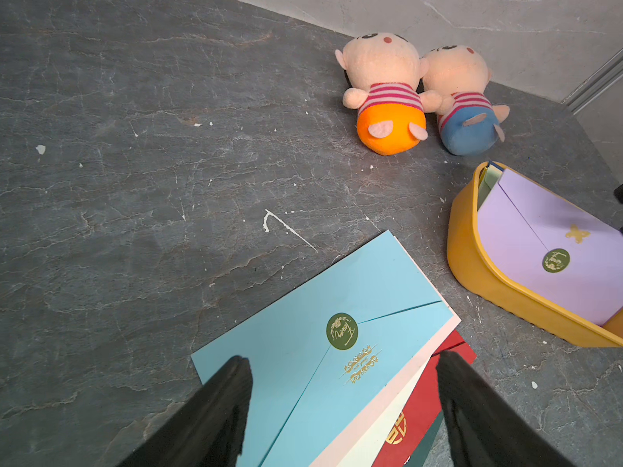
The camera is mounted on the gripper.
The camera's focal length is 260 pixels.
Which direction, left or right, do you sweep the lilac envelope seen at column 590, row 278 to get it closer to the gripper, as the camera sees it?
Left.
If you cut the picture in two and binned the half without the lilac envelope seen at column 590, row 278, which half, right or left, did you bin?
Left.
